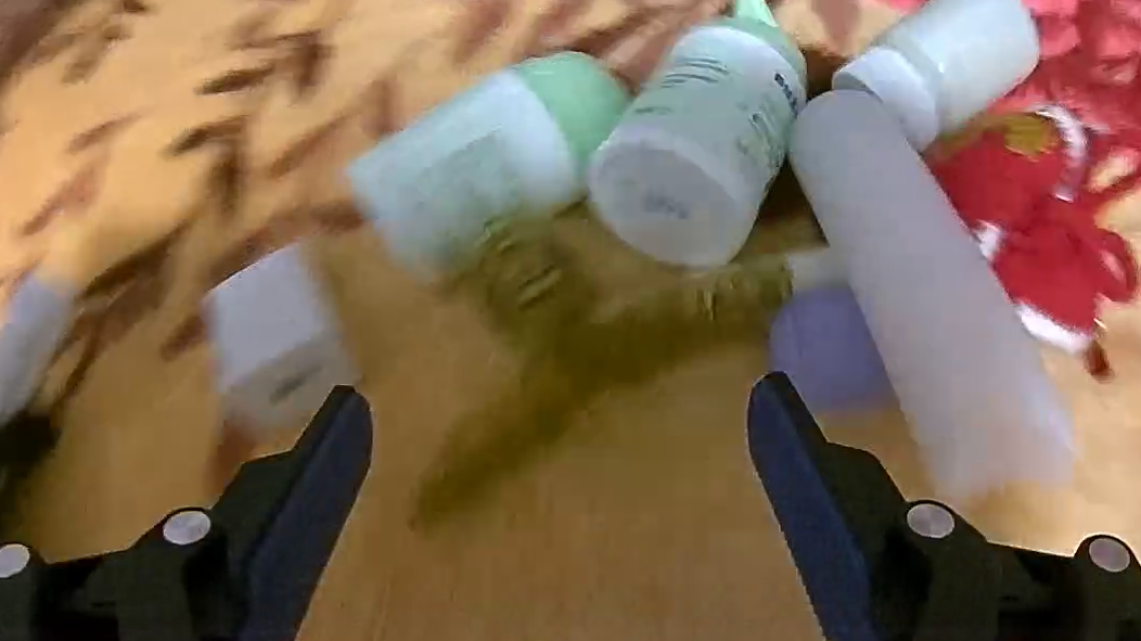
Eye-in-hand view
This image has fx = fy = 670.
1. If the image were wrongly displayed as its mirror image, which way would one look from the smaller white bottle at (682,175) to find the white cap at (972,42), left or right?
left
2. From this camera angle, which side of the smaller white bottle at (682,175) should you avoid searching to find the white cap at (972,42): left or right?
left
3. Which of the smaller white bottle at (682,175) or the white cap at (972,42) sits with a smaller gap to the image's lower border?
the smaller white bottle
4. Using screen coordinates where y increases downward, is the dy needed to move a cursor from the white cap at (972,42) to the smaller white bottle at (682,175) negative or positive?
positive
